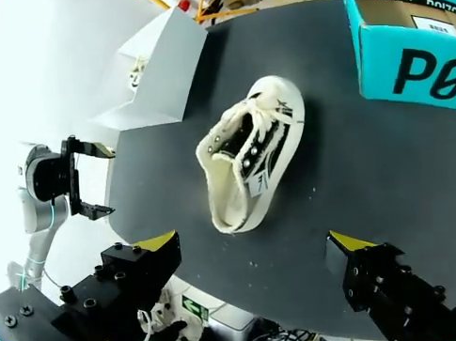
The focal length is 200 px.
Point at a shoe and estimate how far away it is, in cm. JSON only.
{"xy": [245, 154], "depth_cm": 23.6}
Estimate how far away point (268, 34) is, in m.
0.371
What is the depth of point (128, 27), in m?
1.060
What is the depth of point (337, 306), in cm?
23.5
